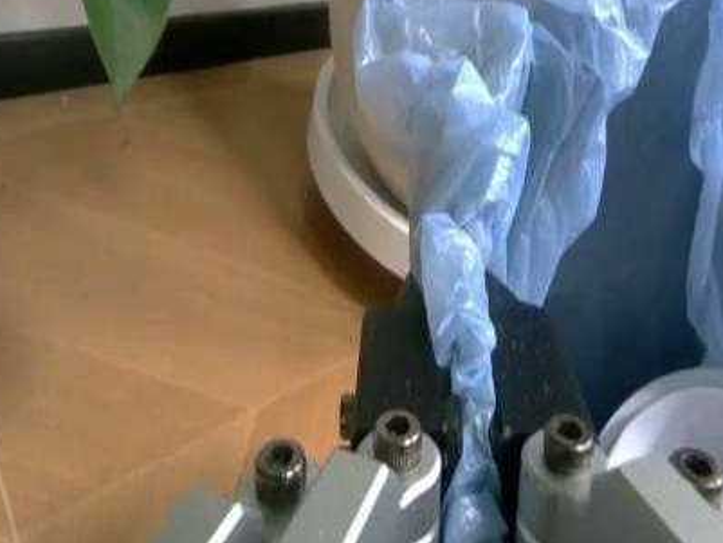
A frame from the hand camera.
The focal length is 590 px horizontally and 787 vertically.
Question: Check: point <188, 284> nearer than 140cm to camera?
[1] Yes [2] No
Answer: 1

